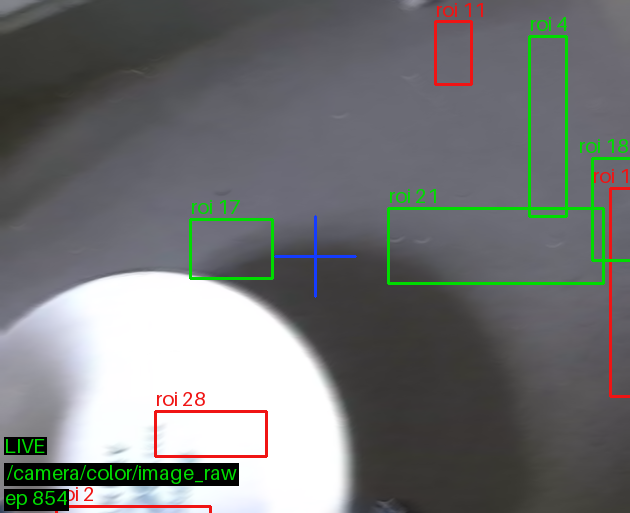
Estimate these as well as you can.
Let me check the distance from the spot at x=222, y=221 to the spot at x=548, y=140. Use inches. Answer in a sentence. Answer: The actual distance between the spot at x=222, y=221 and the spot at x=548, y=140 is close to 6.3 inches.
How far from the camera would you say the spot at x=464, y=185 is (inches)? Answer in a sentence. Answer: Along the camera's viewing axis, the spot at x=464, y=185 is 12.1 inches out.
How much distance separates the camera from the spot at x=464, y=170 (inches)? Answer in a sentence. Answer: The depth of the spot at x=464, y=170 is 12.3 inches.
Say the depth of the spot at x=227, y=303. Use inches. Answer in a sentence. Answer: Measured from the camera, the spot at x=227, y=303 is 10.2 inches away.
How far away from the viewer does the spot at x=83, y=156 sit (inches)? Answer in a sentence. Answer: The distance between the lens and the spot at x=83, y=156 is 14.3 inches.
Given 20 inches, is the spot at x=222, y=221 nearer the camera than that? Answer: yes
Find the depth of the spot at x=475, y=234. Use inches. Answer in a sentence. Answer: The spot at x=475, y=234 lies at roughly 11.6 inches from the camera.
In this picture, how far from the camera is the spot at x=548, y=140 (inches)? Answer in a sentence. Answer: From where the picture was taken, the spot at x=548, y=140 is about 12.3 inches away.
